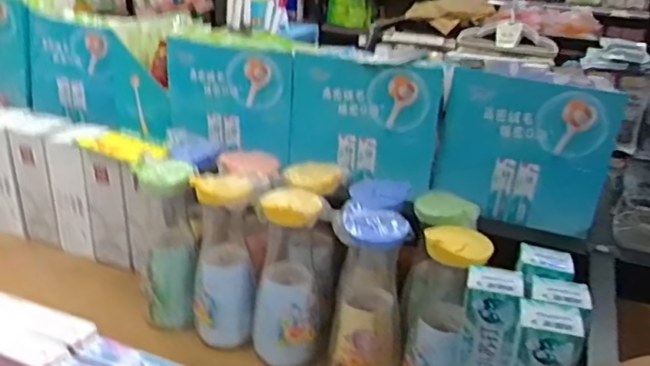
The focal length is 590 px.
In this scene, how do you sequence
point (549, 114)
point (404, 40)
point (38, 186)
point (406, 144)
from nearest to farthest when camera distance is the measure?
1. point (549, 114)
2. point (406, 144)
3. point (38, 186)
4. point (404, 40)

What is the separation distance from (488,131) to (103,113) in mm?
679

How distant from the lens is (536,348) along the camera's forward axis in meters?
0.515

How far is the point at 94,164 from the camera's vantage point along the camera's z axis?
36.18 inches

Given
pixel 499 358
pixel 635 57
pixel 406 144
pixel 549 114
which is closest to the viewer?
pixel 499 358

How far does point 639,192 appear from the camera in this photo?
2133 millimetres

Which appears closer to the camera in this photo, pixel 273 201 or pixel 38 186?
pixel 273 201

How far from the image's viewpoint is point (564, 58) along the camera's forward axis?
252.7 centimetres

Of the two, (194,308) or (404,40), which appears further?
(404,40)

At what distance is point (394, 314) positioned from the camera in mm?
719

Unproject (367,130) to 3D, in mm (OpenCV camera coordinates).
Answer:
(62, -76, 852)

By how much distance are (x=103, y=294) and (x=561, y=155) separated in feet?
2.384

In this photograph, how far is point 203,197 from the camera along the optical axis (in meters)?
0.733

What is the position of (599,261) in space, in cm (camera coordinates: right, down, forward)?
(33.6, 9.5, 71.7)

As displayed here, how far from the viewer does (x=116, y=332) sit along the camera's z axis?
0.902 metres

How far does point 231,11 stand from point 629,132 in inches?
69.52

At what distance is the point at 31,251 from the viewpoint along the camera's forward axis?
41.46 inches

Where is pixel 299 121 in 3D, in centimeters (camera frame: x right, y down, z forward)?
(-4.0, -9.4, 90.0)

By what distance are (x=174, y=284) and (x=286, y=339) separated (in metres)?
0.185

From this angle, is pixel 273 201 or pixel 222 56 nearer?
pixel 273 201

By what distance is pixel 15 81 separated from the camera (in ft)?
3.743

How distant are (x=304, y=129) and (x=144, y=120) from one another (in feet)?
0.971

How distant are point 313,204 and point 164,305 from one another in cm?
27.5
